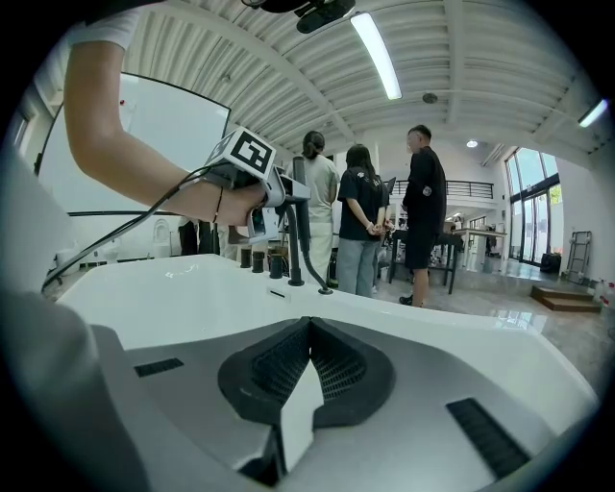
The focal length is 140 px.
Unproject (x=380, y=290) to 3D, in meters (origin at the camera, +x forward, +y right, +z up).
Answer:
(1.795, 0.926, -0.556)

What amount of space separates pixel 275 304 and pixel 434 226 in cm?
118.2

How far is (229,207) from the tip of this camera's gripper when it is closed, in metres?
0.169

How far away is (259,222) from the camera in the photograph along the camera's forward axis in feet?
0.670

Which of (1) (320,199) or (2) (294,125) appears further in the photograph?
(2) (294,125)

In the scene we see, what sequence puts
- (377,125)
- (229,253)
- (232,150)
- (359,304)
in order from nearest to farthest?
(232,150) < (359,304) < (229,253) < (377,125)

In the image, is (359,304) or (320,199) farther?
(320,199)

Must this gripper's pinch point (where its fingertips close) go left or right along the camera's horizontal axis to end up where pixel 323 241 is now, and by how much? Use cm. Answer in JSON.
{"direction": "right", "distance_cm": 10.0}

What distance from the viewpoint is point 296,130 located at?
2247 millimetres

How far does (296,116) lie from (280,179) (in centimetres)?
290.2

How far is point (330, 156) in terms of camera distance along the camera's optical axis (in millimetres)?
3039

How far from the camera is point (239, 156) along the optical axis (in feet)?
0.488

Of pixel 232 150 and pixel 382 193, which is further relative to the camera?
pixel 382 193

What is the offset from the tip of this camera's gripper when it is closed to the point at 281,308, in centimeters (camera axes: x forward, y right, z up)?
(33.2, -8.8, -13.8)

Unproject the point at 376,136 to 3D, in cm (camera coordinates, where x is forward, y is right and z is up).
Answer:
(219.4, 123.4, 212.8)

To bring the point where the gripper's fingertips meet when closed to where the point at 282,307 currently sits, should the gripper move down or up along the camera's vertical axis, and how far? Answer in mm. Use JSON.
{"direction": "down", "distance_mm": 134}

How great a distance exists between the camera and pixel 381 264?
7.427 ft

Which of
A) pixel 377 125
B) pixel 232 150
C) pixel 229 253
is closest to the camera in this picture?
pixel 232 150

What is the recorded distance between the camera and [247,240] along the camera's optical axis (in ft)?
0.705

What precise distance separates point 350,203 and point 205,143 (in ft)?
3.592

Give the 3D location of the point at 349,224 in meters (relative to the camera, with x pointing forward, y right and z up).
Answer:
(1.039, 0.284, 0.184)

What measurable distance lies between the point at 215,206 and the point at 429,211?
48.36 inches

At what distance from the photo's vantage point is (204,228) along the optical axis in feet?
6.317

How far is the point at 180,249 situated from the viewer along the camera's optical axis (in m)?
1.681

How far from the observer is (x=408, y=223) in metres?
1.026

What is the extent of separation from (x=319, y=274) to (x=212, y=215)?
3.286ft

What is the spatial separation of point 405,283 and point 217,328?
2.414 metres
